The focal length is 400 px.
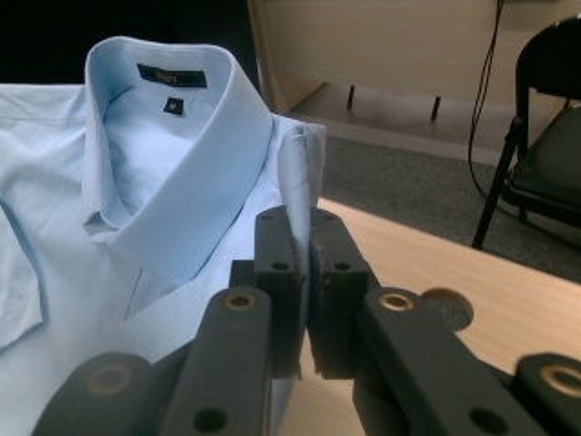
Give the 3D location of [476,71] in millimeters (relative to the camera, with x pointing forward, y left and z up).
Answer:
(1345, -611, 483)

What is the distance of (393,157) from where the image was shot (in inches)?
65.17

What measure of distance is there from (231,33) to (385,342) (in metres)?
1.532

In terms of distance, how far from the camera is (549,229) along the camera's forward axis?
1.253 meters

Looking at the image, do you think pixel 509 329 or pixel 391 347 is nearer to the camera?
pixel 391 347

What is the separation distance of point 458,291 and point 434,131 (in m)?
1.495

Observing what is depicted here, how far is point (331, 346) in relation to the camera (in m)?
0.081

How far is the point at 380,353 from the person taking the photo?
6.6 cm

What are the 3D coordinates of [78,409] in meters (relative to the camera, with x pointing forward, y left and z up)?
(0.047, 0.026, -0.024)

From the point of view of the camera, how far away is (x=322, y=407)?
12.74 inches

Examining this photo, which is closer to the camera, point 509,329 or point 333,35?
point 509,329

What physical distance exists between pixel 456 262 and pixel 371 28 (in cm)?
127.8

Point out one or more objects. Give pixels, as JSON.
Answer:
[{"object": "shirt", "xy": [59, 209]}]

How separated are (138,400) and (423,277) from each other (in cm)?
39.6

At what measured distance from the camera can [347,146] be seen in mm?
1766

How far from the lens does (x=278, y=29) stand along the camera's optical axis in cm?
169.8

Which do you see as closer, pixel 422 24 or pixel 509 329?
pixel 509 329

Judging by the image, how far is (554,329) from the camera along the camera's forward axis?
35.3 cm
